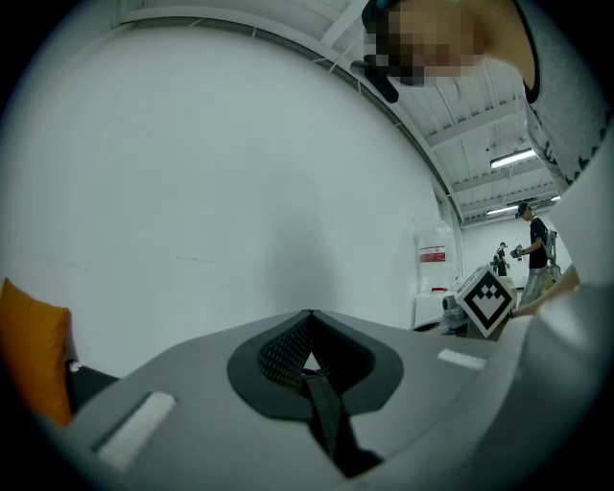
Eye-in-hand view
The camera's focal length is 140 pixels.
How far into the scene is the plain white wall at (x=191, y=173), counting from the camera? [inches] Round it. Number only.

12

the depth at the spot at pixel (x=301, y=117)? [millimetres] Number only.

516

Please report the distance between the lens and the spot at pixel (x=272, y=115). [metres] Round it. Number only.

0.44

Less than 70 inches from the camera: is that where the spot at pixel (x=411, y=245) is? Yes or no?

Yes.

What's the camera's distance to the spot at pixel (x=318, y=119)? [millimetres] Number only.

571

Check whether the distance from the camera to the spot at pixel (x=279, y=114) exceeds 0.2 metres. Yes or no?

Yes.

